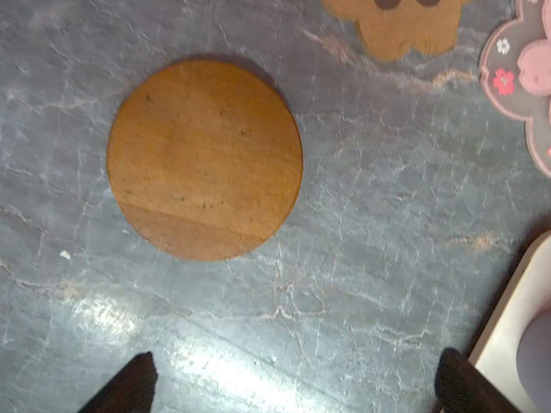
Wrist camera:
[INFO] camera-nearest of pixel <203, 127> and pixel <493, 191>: pixel <203, 127>
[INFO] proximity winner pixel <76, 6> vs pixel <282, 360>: pixel <76, 6>
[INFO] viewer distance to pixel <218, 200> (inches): 7.9
